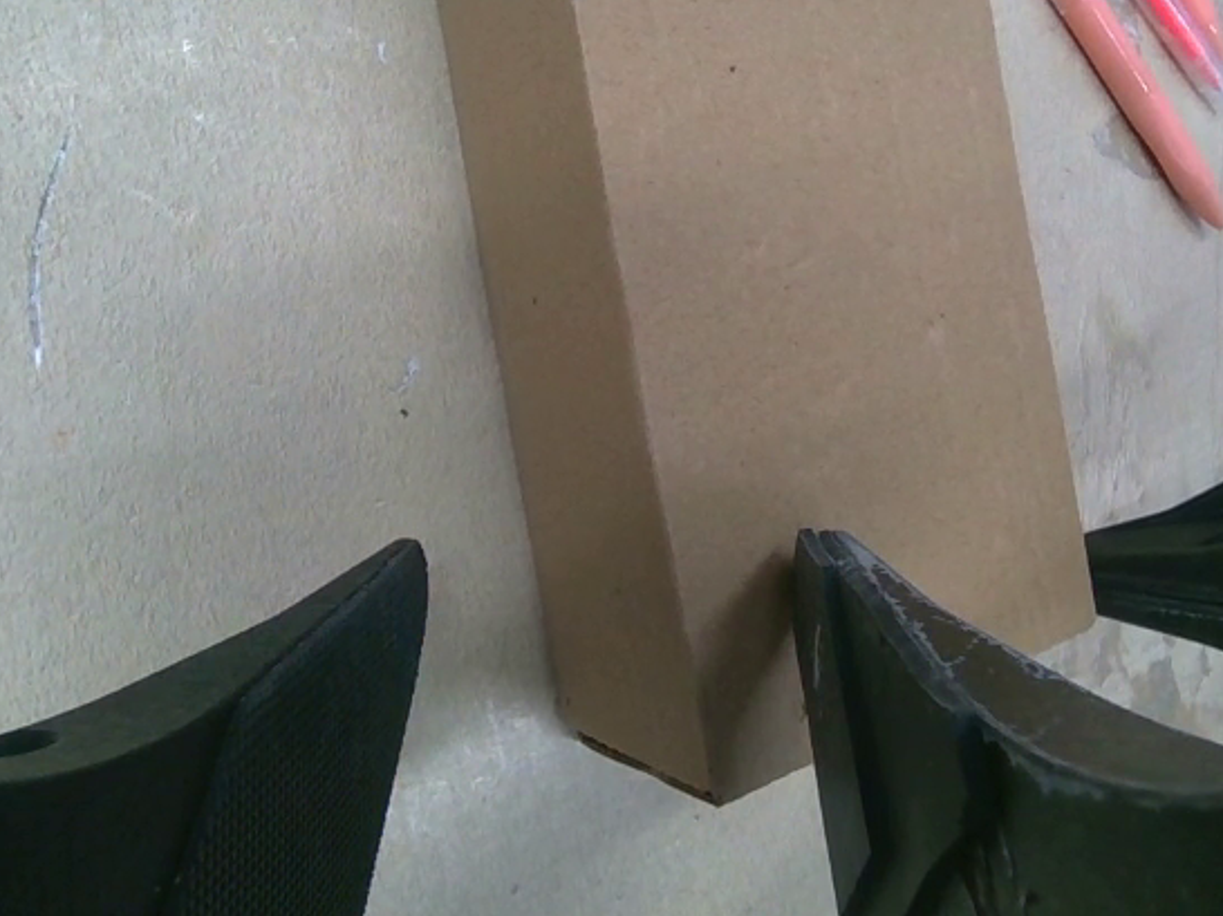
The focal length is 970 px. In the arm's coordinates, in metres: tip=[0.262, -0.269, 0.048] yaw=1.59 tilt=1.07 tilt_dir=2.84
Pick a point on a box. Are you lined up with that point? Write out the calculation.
Box: pixel (720, 30)
Spot straight below the gripper: (621, 549)
Offset right in the picture ≈ 0.009 m
Offset up in the picture ≈ 0.080 m
Picture right, in the arm's axes = (cos(yaw), sin(yaw)) = (cos(1.59), sin(1.59)) = (-0.019, 1.000)
Picture up, in the arm's axes = (-sin(yaw), cos(yaw)) = (-1.000, -0.019)
Move = offset right × picture right + offset up × picture up = 0.009 × (-0.019, 1.000) + 0.080 × (-1.000, -0.019) = (-0.080, 0.007) m
Target = tip + move = (0.262, -0.269) + (-0.080, 0.007) = (0.182, -0.262) m
Length of the move = √((-0.080)² + 0.007²) = 0.080 m
Lined up (within 0.02 m)? 0.080 ≥ 0.02, so no
